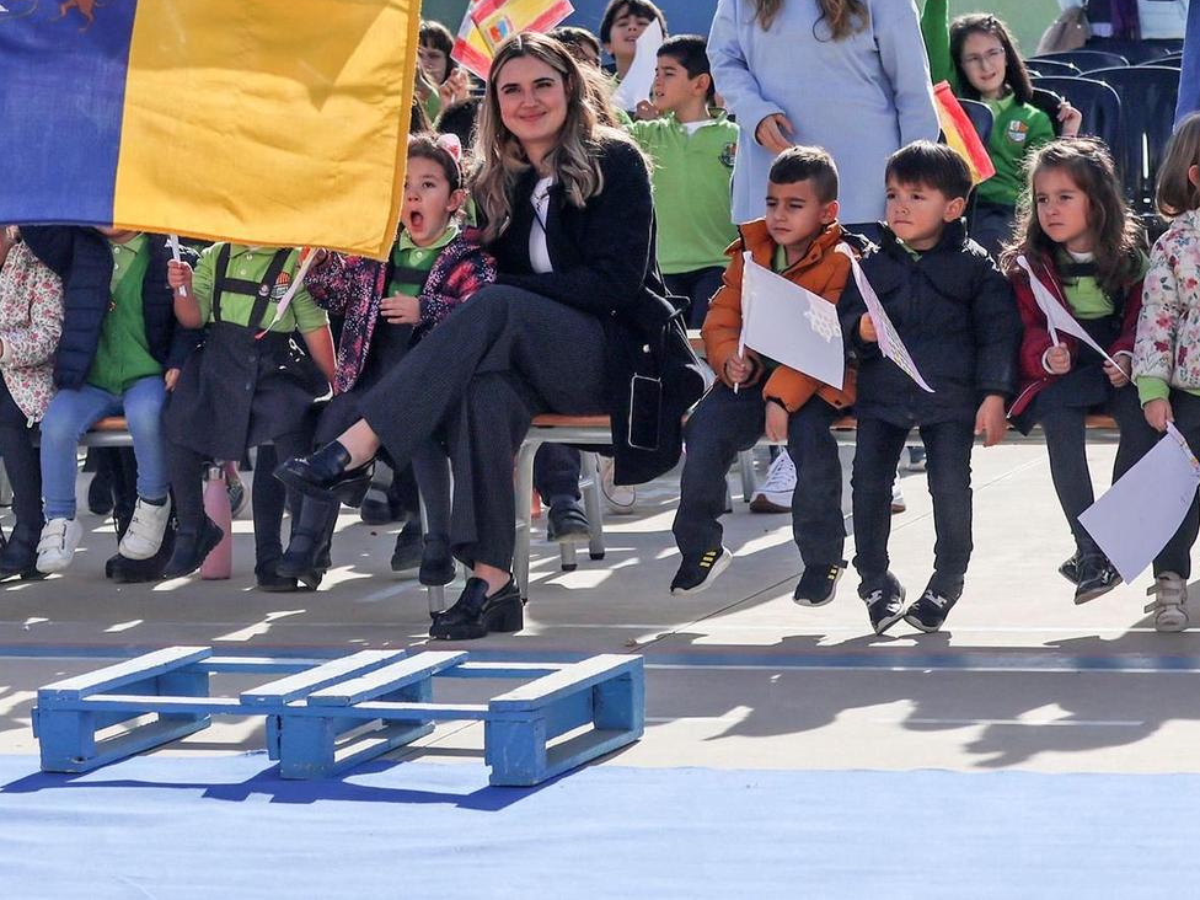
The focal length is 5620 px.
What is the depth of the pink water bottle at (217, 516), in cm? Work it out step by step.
Endpoints: (220, 466), (215, 580)
Real size ≈ 33.4 cm
Size in pixels = √((220 − 215)² + (580 − 466)²) = 114 px
Depth = focal length × real size ÷ size in pixels = 5620 × 33.4 ÷ 114 = 1646.6 cm
